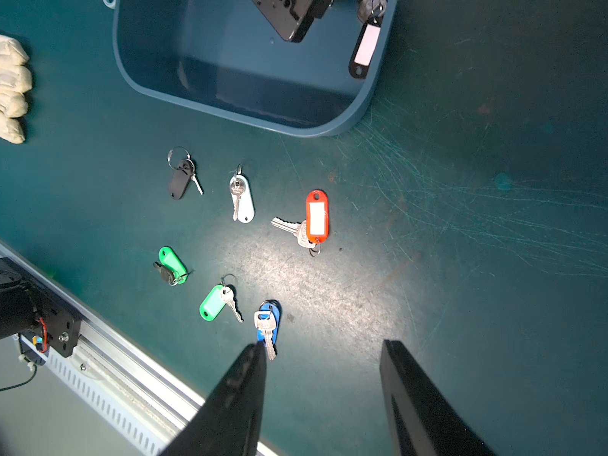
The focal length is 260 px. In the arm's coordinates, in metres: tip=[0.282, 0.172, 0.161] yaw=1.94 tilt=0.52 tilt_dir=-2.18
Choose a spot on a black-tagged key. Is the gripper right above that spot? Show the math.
Black-tagged key: at (363, 49)
Going straight down, the gripper lands at: (371, 272)
Offset right in the picture ≈ -0.008 m
Offset up in the picture ≈ 0.184 m
Picture right, in the arm's axes = (cos(yaw), sin(yaw)) = (cos(1.94), sin(1.94)) = (-0.361, 0.933)
Picture up, in the arm's axes = (-sin(yaw), cos(yaw)) = (-0.933, -0.361)
Move = offset right × picture right + offset up × picture up = -0.008 × (-0.361, 0.933) + 0.184 × (-0.933, -0.361) = (-0.169, -0.074) m
Target = tip + move = (0.282, 0.172) + (-0.169, -0.074) = (0.113, 0.098) m
Length of the move = √((-0.169)² + (-0.074)²) = 0.184 m
Lined up (within 0.02 m)? 0.184 ≥ 0.02, so no
